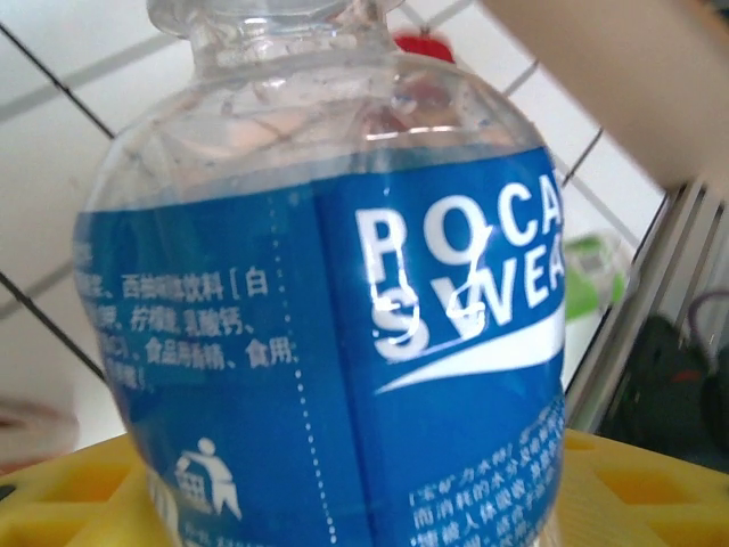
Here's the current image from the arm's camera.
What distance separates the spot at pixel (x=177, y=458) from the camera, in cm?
Its depth is about 5.0 cm.

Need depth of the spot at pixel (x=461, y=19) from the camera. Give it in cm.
About 45.8 cm.

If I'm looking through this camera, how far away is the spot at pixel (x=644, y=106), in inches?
The depth is 19.8 in.

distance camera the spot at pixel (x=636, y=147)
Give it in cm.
I'd estimate 53.4 cm.

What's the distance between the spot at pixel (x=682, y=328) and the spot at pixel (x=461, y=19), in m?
About 0.371 m apart.

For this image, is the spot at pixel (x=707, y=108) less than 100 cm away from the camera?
yes

